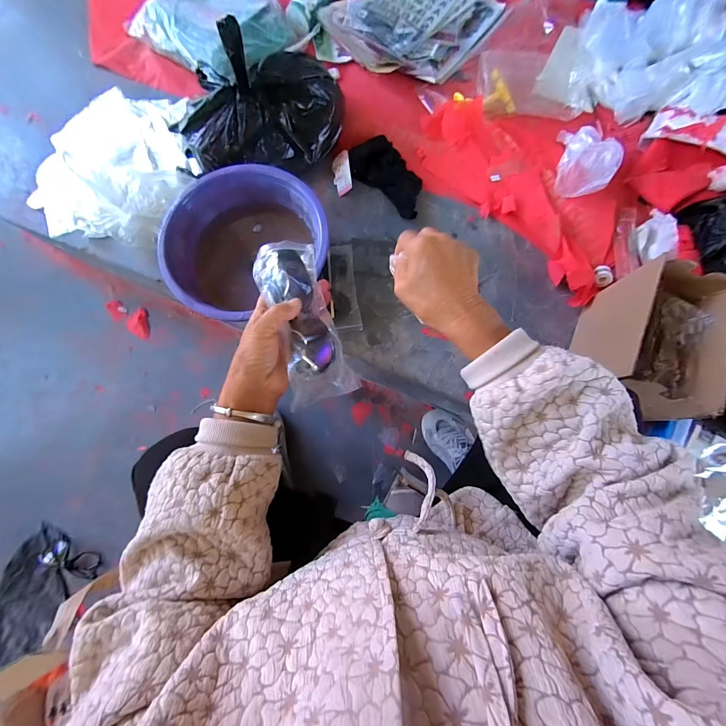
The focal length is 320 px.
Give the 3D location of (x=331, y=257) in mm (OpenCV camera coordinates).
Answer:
(-64, -215, 644)

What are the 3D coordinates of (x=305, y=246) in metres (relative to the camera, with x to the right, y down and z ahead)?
(-0.064, -0.130, 0.355)

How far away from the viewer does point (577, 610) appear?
19.1 centimetres

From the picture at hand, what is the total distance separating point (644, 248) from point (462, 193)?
0.366m

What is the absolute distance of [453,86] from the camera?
0.734 m

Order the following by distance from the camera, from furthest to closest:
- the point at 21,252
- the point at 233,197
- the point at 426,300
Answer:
1. the point at 21,252
2. the point at 233,197
3. the point at 426,300

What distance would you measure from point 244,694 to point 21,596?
90.6 cm

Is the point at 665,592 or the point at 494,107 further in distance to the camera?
the point at 494,107

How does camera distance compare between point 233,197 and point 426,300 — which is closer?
point 426,300

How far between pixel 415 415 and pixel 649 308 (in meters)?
0.470

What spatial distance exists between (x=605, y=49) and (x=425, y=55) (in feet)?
1.284

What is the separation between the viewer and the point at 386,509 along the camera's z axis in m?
0.503

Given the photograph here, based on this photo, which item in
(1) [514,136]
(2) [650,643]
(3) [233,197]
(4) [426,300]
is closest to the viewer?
(2) [650,643]

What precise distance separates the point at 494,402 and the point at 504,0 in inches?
42.15

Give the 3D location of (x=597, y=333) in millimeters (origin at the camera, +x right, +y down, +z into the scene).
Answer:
(393, -49, 533)

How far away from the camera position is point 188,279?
1.844 ft

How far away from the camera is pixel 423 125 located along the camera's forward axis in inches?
27.46

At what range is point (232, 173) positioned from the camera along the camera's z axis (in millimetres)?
599

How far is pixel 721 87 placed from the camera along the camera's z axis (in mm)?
610

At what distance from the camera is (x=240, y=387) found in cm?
30.5

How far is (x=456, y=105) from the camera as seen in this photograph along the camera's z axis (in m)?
0.678

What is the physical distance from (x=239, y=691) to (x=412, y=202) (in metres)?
0.715

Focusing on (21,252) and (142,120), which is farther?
(21,252)
